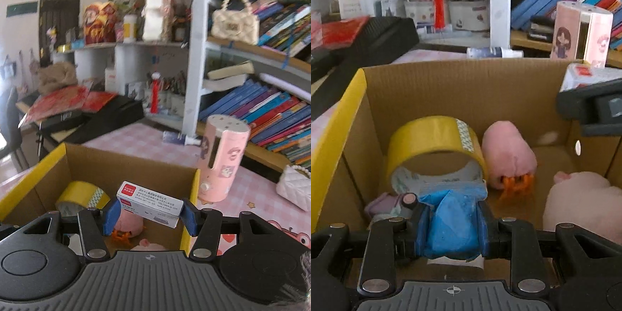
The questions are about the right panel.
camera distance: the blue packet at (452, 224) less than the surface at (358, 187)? yes
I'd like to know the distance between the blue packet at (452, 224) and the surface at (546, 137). 21.4cm
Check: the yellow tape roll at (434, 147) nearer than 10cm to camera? no
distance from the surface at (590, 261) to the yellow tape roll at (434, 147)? 15.5cm
